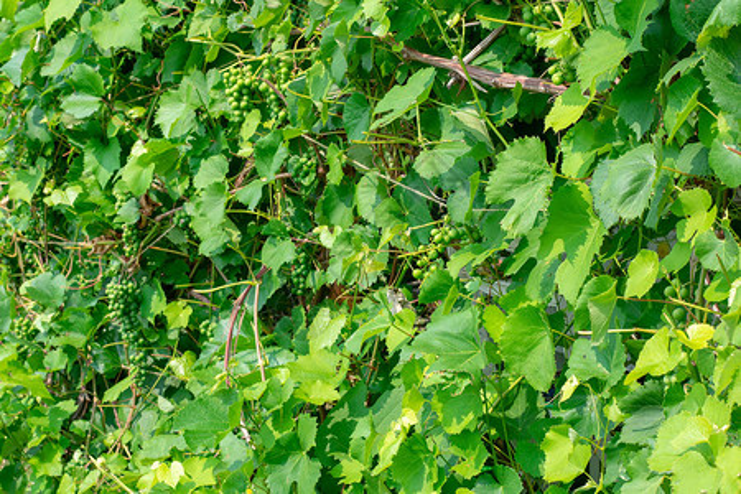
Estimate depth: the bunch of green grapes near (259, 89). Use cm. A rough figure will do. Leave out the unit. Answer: 157
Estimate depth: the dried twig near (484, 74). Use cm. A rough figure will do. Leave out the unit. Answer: 136
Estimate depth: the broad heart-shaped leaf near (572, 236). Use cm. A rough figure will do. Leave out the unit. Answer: 117
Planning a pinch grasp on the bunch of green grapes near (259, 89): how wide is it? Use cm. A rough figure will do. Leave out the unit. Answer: 8
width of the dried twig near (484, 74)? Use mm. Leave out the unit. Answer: 16
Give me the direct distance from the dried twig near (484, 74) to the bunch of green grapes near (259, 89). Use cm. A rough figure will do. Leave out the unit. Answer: 36
